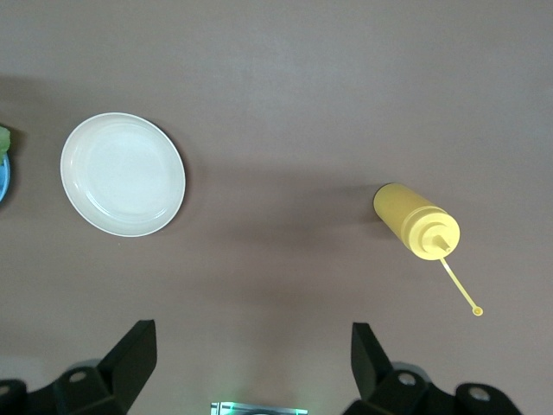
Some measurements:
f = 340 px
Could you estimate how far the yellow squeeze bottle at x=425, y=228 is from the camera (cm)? About 38.9 centimetres
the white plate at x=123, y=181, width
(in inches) About 7.9 inches
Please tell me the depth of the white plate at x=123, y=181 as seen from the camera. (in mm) About 549 millimetres
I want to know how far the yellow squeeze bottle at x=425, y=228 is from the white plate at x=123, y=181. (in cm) About 46.0 centimetres
